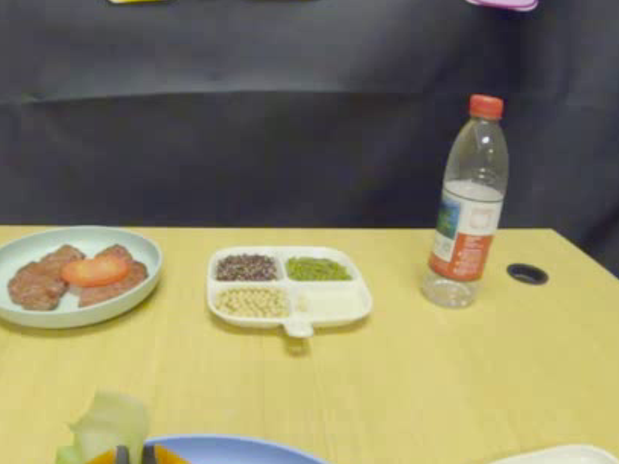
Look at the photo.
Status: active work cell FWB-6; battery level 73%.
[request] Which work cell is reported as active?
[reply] FWB-6
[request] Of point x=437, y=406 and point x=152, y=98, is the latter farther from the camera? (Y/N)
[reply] Y.
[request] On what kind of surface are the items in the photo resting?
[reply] A light wood-coloured tabletop
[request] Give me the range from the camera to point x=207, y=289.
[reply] Approximately 48.0 centimetres.
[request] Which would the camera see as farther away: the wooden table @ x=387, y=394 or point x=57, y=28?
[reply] Point x=57, y=28.
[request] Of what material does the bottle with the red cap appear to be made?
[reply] The bottle appears to be made of clear plastic.
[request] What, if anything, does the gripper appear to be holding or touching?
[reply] The gripper appears to be holding or touching a pale green, leafy item that resembles lettuce or cabbage.
